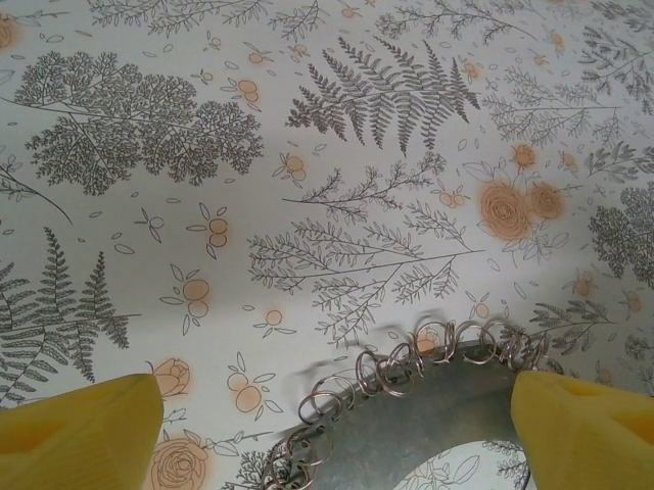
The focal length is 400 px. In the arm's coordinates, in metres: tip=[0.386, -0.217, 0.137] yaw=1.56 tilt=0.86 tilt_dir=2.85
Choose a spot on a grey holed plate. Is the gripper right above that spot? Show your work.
Grey holed plate: pixel (444, 438)
Spot straight below the gripper: (264, 395)
Gap right in the picture ~ 0.100 m
Gap up in the picture ~ -0.023 m
Picture right, in the arm's axes = (cos(yaw), sin(yaw)) = (cos(1.56), sin(1.56)) = (0.011, 1.000)
Picture up, in the arm's axes = (-sin(yaw), cos(yaw)) = (-1.000, 0.011)
Move = gap right * picture right + gap up * picture up = 0.100 * (0.011, 1.000) + (-0.023) * (-1.000, 0.011) = (0.024, 0.100) m
New position = tip + move = (0.386, -0.217) + (0.024, 0.100) = (0.410, -0.117) m
Length of the move = sqrt(0.024**2 + 0.100**2) = 0.103 m
Lined up (within 0.02 m)? 0.103 >= 0.02, so no
